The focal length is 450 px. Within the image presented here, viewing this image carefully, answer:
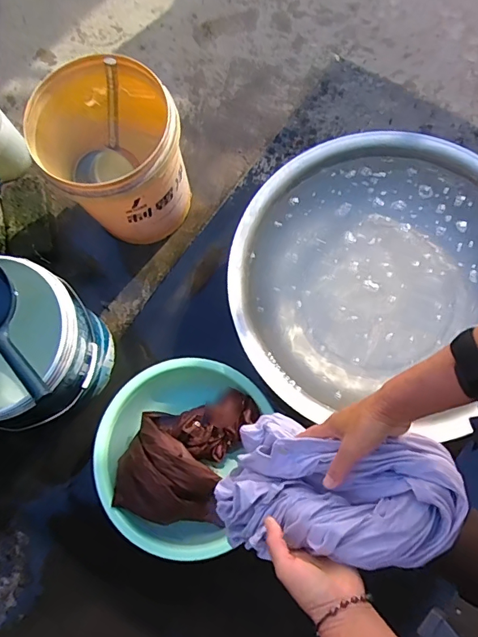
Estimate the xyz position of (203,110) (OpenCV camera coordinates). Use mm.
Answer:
(-98, -566, 1215)

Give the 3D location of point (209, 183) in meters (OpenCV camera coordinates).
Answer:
(-0.078, -0.358, 1.181)

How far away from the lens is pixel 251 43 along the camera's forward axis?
4.139ft

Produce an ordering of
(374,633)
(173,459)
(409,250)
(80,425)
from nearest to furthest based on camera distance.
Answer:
(374,633), (173,459), (409,250), (80,425)

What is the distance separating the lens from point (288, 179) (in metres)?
1.006

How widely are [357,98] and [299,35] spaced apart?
0.791 ft

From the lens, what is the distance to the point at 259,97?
47.97 inches

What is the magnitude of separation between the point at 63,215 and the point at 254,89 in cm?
62.1

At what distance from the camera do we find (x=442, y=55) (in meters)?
1.219

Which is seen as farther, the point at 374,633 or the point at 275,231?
the point at 275,231

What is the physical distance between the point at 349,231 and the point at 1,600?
1128 mm

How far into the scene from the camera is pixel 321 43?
124.4 centimetres

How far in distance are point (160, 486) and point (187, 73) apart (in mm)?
1068

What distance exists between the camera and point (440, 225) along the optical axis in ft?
3.247

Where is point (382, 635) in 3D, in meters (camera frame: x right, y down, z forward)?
(0.125, 0.277, 0.391)

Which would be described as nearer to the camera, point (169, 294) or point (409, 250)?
point (409, 250)

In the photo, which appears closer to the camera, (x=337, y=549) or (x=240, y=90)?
(x=337, y=549)

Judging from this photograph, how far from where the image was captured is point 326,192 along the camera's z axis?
1018 millimetres

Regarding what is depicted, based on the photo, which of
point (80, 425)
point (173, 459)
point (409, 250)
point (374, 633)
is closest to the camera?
point (374, 633)

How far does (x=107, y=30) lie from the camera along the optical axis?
1.262 m

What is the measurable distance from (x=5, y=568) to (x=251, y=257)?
2.917ft

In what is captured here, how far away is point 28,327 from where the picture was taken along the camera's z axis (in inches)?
31.84

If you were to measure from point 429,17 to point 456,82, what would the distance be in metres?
0.203
